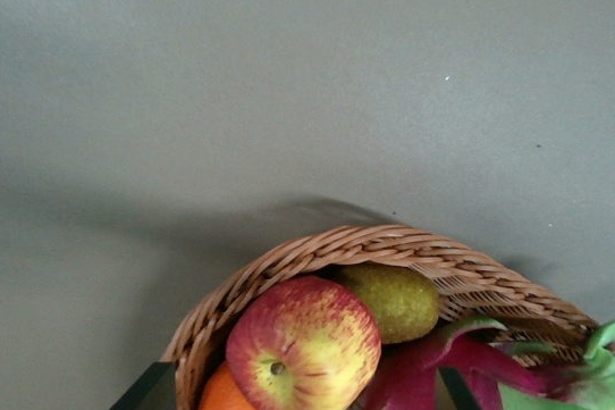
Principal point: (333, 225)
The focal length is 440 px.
> With axes x right, y down, z forward, give the vector in inches that goes from the camera to the apple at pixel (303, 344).
-0.5, 2.0, 7.5
